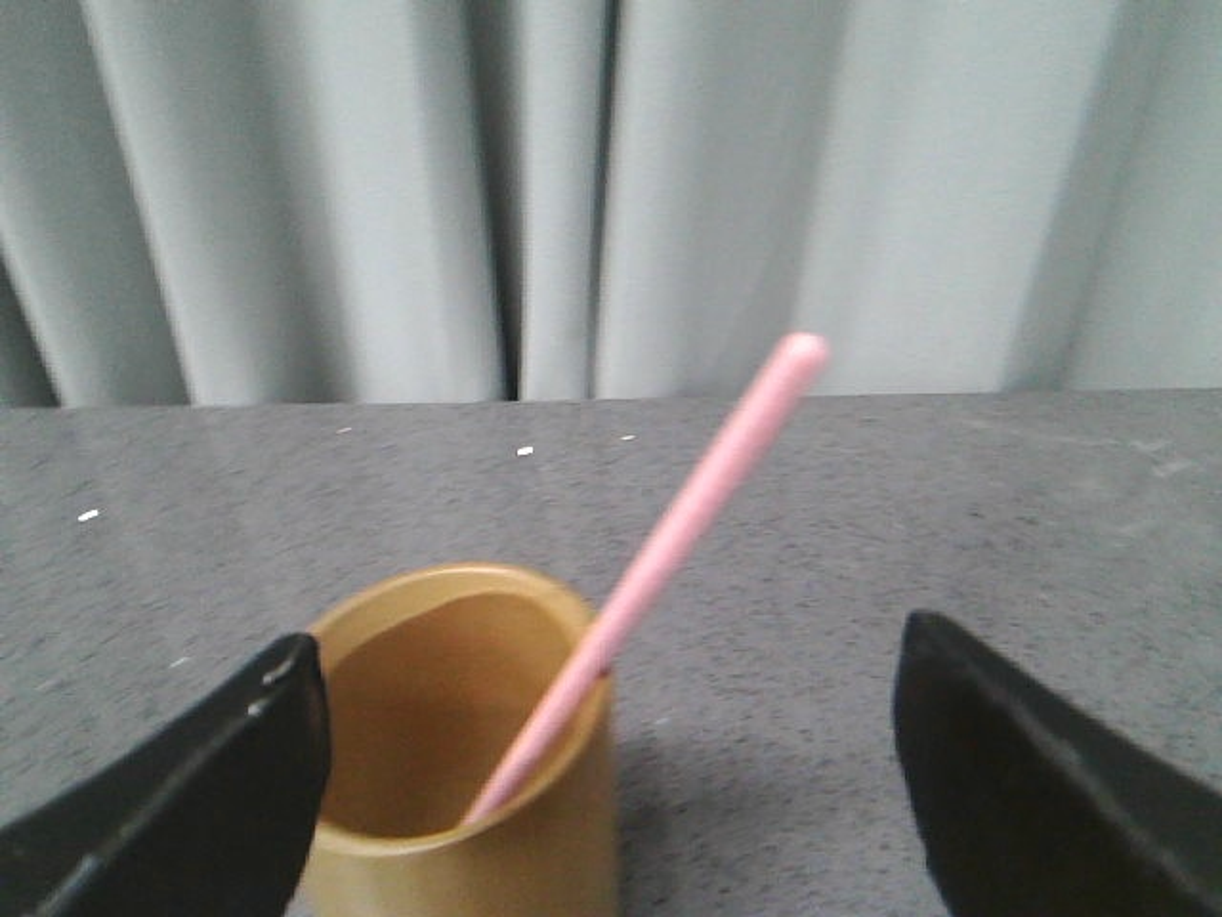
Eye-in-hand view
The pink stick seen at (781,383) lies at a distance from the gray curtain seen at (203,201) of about 42 centimeters.
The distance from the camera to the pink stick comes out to 18 centimeters.
